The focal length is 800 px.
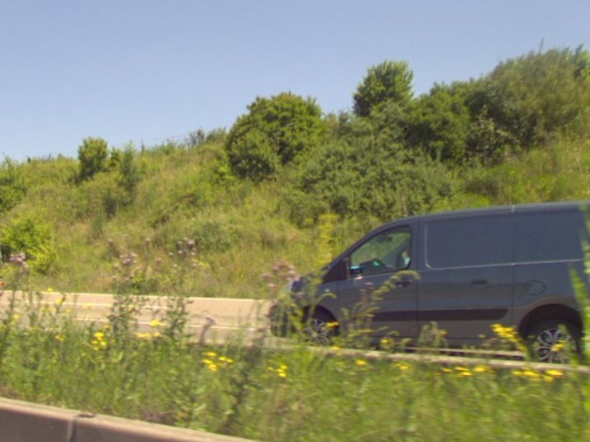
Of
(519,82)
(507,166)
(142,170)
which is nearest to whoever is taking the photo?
(507,166)

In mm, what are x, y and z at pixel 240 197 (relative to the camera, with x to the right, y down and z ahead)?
(-2531, -1027, 36043)

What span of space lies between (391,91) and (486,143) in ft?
19.5

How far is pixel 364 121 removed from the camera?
36230mm

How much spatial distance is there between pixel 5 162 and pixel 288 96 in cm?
1808

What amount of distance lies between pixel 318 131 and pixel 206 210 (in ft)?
21.7

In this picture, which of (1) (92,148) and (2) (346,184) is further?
(1) (92,148)

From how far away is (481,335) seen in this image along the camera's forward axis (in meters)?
9.90

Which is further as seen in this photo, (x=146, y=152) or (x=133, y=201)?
(x=146, y=152)

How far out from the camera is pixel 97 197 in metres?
40.6

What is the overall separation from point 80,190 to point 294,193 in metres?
13.5

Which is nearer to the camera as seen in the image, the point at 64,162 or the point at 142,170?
the point at 142,170

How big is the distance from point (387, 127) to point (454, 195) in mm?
5203

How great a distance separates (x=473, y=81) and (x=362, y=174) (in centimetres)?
546

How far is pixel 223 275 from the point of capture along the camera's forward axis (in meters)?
30.3

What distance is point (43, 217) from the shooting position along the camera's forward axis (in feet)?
135

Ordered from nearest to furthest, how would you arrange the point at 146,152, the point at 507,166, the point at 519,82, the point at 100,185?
the point at 507,166 < the point at 519,82 < the point at 100,185 < the point at 146,152

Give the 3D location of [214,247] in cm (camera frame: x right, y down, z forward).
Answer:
(-332, 105, 3241)

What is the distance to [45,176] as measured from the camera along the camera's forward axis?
46.7 meters

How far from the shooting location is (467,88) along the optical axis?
1312 inches

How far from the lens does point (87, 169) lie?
4368 cm

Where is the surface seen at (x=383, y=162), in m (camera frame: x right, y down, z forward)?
(3.29, -2.20, 32.68)

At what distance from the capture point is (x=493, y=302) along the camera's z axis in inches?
389
